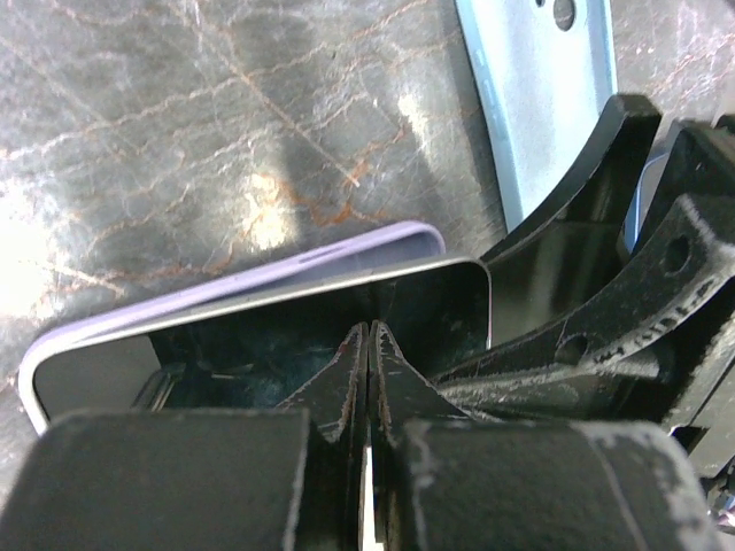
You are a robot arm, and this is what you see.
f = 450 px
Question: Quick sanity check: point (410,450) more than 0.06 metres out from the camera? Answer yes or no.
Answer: no

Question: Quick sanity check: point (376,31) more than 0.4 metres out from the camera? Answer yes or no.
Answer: no

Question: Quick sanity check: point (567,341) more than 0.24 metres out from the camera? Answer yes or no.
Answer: no

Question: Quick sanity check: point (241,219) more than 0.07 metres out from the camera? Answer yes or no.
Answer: yes

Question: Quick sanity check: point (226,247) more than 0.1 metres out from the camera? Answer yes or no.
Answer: yes

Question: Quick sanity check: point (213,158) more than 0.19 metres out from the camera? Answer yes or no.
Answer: no

